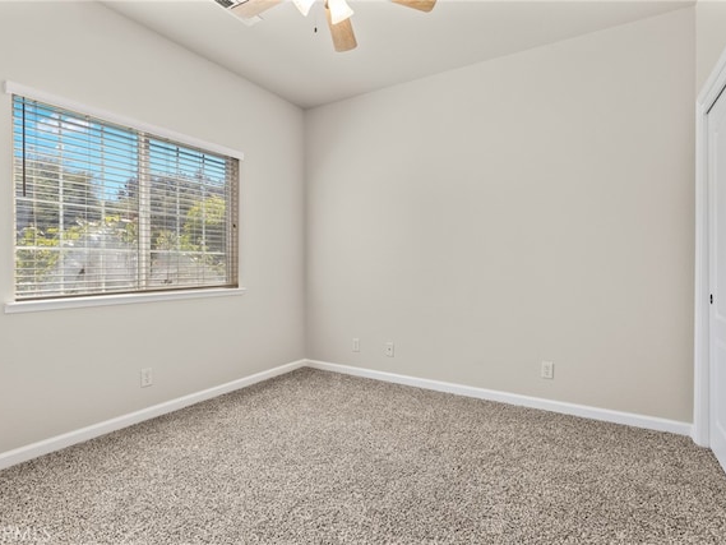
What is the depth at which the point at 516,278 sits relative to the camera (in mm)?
3051

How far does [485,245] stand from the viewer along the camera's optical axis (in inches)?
125

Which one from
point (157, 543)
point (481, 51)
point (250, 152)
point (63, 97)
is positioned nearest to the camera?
point (157, 543)

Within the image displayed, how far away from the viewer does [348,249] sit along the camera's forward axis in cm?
389

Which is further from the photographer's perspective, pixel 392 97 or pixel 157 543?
pixel 392 97

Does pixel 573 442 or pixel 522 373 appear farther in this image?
pixel 522 373

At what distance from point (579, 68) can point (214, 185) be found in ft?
9.22

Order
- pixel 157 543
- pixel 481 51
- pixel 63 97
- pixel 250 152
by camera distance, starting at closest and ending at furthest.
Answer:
pixel 157 543 < pixel 63 97 < pixel 481 51 < pixel 250 152

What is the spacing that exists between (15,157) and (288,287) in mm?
2252

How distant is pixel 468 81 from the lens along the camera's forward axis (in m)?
3.22

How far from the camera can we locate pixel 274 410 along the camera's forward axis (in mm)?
2990

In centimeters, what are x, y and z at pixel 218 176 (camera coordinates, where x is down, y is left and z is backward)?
(-78, 117, -339)

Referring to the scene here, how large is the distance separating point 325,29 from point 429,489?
2825mm

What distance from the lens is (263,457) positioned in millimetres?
2268

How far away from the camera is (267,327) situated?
12.4ft

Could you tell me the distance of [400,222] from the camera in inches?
141

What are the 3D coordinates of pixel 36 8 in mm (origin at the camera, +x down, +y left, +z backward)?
(-1409, 1740, -2247)

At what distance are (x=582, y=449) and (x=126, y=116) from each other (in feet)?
11.2

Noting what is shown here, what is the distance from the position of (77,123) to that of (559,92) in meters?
3.10

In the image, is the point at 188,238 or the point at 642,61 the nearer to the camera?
the point at 642,61

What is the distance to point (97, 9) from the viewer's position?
250cm

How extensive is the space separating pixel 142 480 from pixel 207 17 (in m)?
2.68

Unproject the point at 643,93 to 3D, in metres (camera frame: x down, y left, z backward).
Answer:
(-1.12, -1.77, -2.57)
